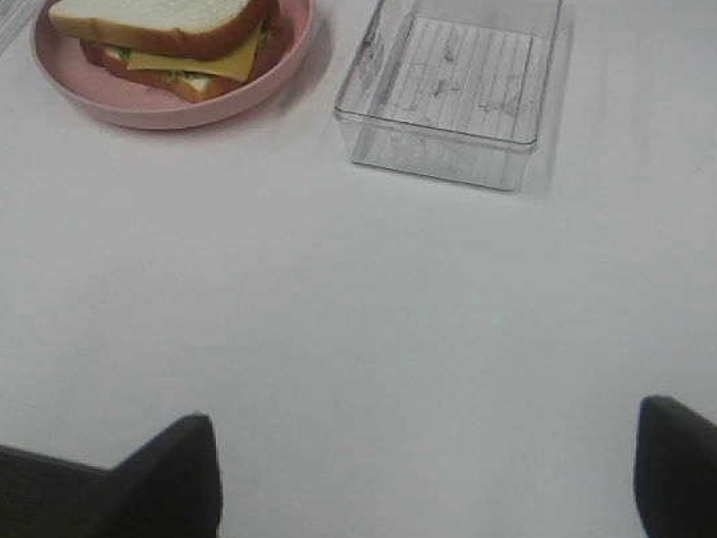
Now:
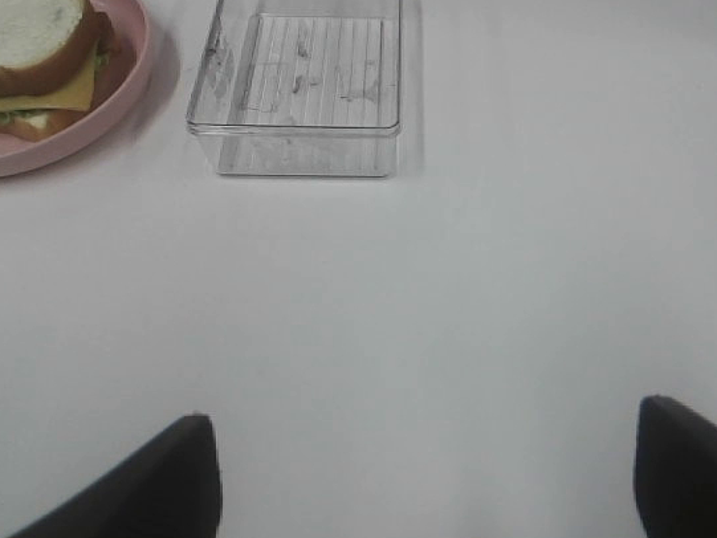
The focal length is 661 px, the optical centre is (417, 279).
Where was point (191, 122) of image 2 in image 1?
[338, 108]
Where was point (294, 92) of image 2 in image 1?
[435, 94]
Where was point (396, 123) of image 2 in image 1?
[532, 142]
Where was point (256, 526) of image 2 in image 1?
[329, 504]
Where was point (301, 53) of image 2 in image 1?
[448, 58]
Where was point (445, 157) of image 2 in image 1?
[573, 181]
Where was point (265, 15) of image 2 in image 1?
[420, 16]
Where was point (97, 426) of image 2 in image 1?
[201, 375]
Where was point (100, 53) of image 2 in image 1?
[263, 30]
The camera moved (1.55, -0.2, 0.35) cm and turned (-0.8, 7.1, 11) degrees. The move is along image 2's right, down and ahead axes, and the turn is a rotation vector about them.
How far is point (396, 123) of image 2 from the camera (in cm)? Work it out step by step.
In image 1: (532, 142)
Lens distortion: small
Without the rotation = (532, 142) rotated by (0.8, -7.1, -11) degrees = (421, 122)
Shift in x = 421 - 396 = 25 px
Pixels from centre = 421 - 417 = 4 px
Depth = (focal length * move right - pixels from centre * move ahead) / shift = (661 * 1.55 - 4 * 0.35) / 25 = (1024.55 - 1.4) / 25 = 1023.15 / 25 = 40.9 cm
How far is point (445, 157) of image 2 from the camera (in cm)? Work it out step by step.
In image 1: (573, 181)
Lens distortion: small
Without the rotation = (573, 181) rotated by (0.8, -7.1, -11) degrees = (467, 154)
Shift in x = 467 - 445 = 22 px
Pixels from centre = 467 - 417 = 50 px
Depth = (focal length * move right - pixels from centre * move ahead) / shift = (661 * 1.55 - 50 * 0.35) / 22 = (1024.55 - 17.5) / 22 = 1007.05 / 22 = 45.8 cm
